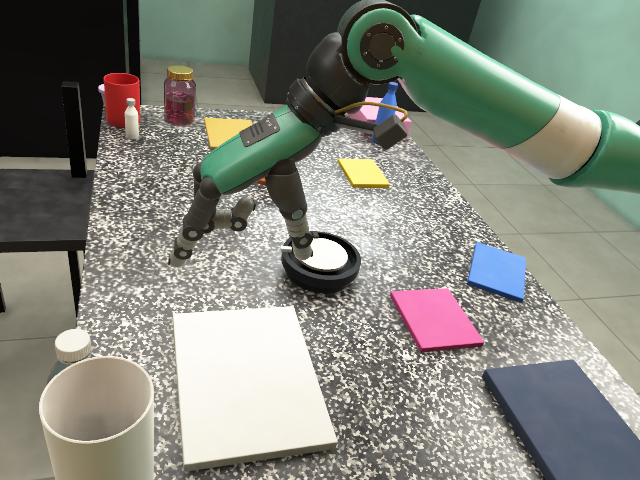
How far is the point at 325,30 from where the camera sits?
3449 millimetres

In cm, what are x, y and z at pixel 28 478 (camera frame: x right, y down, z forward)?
(-73.6, 60.2, 135.3)

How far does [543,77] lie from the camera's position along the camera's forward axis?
3696 mm

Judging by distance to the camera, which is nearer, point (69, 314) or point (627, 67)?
point (69, 314)

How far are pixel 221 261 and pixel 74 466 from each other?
1.758 ft

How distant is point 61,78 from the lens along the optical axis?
2.419 metres

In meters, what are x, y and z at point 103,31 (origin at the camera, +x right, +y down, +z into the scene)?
(-0.949, -0.914, 2.350)

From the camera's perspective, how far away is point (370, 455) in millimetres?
653

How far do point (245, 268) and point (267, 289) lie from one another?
62 mm

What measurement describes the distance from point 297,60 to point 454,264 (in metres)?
2.814

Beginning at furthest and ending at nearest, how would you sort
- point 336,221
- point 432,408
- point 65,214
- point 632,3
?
point 632,3 → point 65,214 → point 336,221 → point 432,408

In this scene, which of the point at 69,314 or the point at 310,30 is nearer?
the point at 69,314

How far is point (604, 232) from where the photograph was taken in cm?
292.1

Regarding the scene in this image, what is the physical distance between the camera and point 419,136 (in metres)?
3.605

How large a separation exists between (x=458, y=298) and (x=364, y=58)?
0.554 m

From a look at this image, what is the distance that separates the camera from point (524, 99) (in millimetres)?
526

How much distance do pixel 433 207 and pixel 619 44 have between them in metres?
2.644

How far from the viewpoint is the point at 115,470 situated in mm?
402

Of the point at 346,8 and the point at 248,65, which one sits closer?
the point at 346,8

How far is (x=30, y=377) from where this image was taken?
159.4 centimetres

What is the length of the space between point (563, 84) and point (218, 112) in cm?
289.8

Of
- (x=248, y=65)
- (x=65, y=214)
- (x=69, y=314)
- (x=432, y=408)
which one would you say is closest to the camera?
(x=432, y=408)

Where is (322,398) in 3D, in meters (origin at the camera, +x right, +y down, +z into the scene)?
(0.003, 0.205, 0.692)
